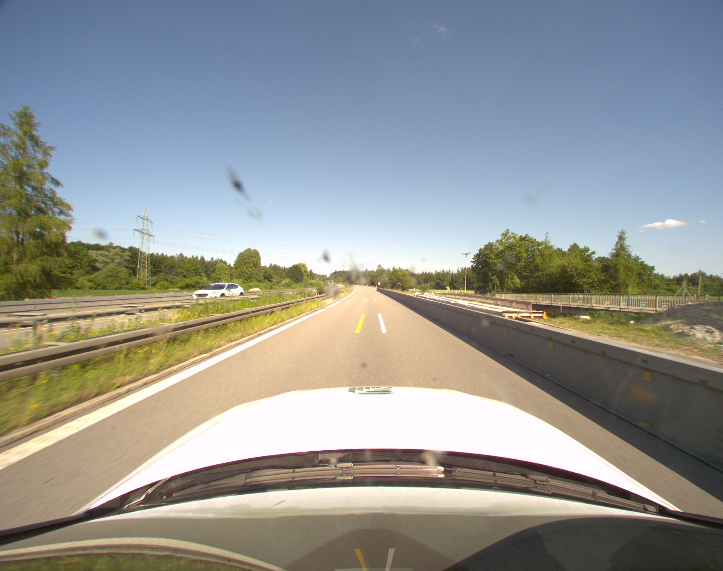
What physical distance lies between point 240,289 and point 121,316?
15.1 m

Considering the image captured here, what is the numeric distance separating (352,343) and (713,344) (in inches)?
352

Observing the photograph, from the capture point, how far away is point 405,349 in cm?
642

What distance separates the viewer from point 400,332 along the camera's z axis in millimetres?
8778

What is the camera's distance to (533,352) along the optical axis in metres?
4.83

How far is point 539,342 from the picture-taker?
4730 millimetres

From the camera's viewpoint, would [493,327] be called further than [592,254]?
No

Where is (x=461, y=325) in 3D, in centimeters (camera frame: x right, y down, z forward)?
(310, 133, 886)

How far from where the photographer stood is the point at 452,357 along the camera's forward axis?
568 centimetres

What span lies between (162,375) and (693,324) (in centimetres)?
1312

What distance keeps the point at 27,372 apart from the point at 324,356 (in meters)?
4.20

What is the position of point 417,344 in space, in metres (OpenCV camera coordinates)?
(1.30, 1.53, 6.96)

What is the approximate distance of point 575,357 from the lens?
382cm

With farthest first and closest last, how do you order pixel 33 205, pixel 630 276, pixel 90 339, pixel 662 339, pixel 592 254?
1. pixel 592 254
2. pixel 630 276
3. pixel 33 205
4. pixel 662 339
5. pixel 90 339

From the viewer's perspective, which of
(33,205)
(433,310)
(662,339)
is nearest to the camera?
(662,339)

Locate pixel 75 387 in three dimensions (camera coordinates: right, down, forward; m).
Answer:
(-3.80, 1.34, 3.53)

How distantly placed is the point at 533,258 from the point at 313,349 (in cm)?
5273

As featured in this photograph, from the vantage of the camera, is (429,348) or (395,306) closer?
(429,348)

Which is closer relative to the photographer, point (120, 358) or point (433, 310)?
point (120, 358)

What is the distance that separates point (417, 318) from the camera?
40.6 ft

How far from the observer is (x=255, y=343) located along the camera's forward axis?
7508 mm

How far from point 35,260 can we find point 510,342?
26329 millimetres

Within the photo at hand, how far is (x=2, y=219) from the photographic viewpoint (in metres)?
15.9
